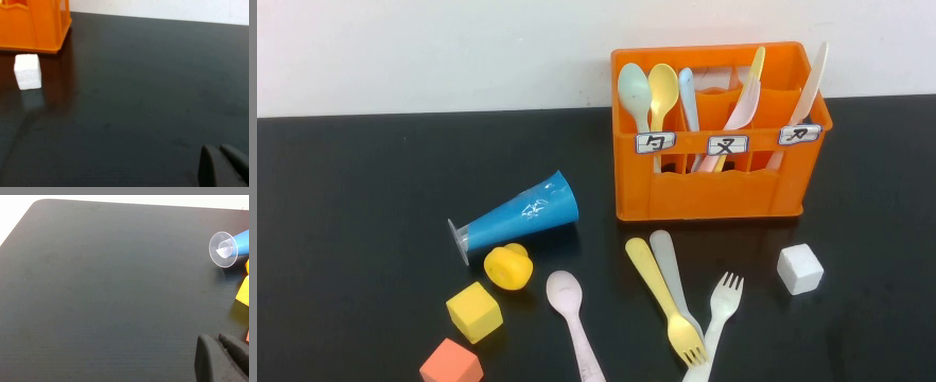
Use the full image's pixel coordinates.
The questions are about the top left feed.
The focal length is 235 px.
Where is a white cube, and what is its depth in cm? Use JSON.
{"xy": [27, 71], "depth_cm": 30.4}
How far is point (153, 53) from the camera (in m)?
0.429
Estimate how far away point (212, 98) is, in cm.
34.2
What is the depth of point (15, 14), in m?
0.345
